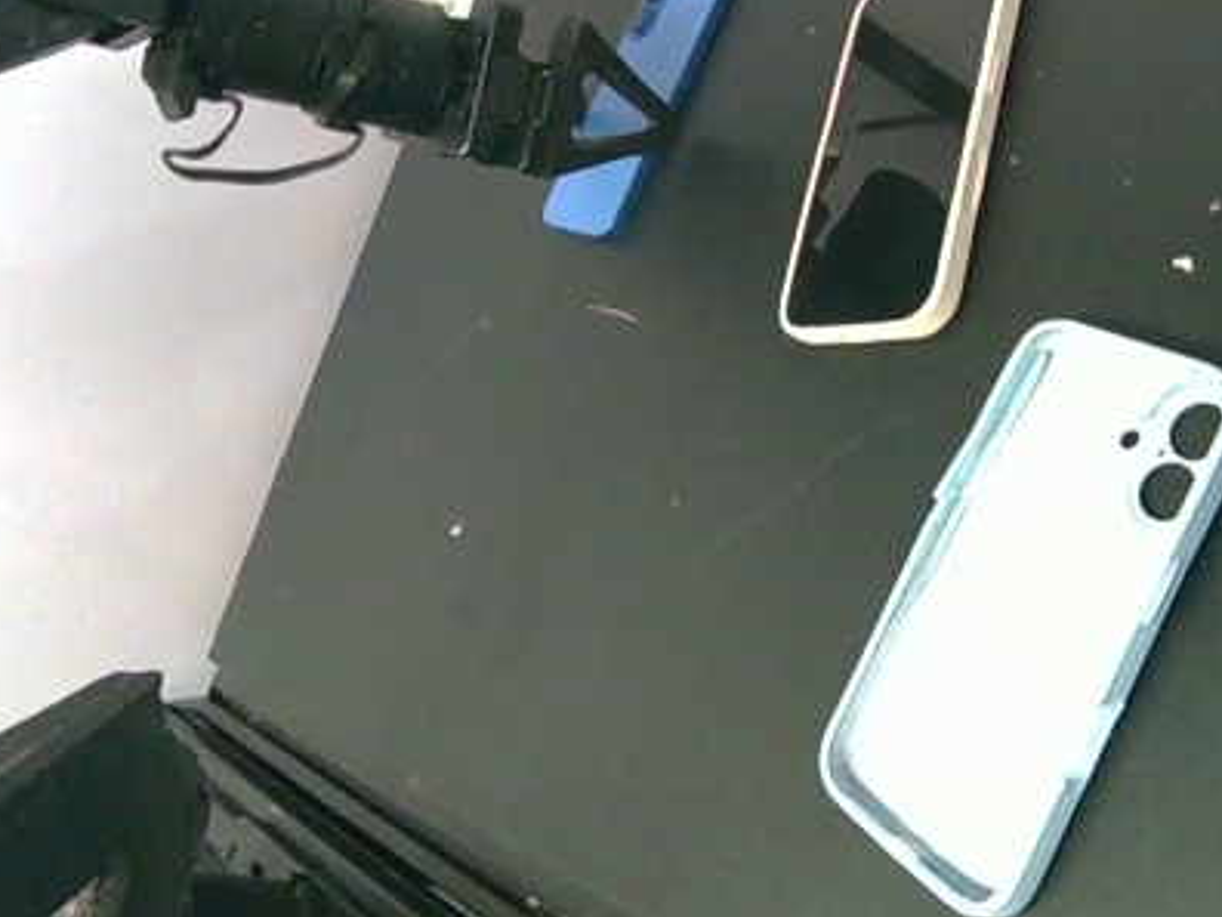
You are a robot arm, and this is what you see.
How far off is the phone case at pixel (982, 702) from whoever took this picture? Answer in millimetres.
It's 326mm away.
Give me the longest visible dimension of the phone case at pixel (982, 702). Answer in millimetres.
close to 154mm
